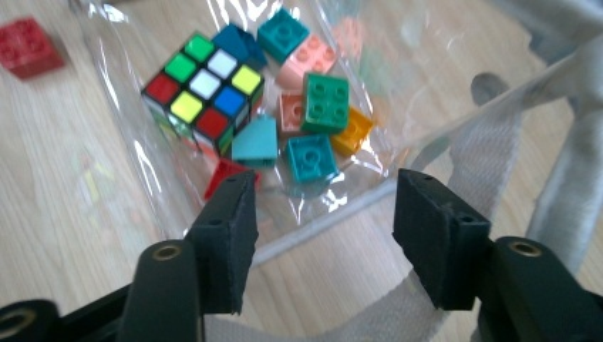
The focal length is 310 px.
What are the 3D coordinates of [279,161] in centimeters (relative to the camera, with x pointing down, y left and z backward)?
(-0.8, 1.7, -25.0)

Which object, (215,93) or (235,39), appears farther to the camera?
(235,39)

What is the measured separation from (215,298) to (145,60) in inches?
9.21

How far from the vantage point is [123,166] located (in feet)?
0.744

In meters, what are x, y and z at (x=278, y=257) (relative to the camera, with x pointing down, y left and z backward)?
(0.065, 0.017, -0.236)

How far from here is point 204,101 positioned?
0.191 meters

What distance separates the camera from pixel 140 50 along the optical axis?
248 mm

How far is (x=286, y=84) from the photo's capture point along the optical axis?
0.846ft

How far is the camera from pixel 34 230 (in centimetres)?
20.7

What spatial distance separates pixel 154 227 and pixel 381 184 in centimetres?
18.1

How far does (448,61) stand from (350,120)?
143 mm

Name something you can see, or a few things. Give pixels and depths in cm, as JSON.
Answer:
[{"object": "colour puzzle cube", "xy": [202, 89], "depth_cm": 19.2}]

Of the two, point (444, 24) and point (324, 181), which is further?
point (444, 24)

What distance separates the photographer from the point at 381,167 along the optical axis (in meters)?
0.269

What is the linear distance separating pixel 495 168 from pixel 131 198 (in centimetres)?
22.5

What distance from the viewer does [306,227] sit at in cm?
24.2

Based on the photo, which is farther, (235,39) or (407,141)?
(407,141)

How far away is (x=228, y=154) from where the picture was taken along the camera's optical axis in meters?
0.223
